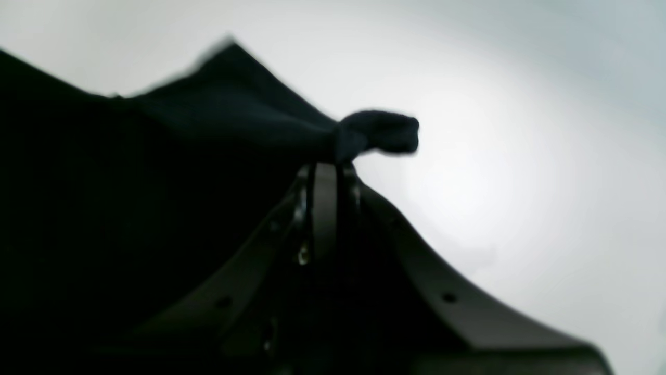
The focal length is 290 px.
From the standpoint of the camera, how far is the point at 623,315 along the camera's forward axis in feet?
0.695

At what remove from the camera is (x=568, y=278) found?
215 millimetres

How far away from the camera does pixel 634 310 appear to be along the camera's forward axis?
213 mm

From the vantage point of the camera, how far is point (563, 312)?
0.208 metres

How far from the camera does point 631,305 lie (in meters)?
0.214

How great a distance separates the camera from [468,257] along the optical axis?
0.212 meters

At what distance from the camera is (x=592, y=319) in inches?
8.24
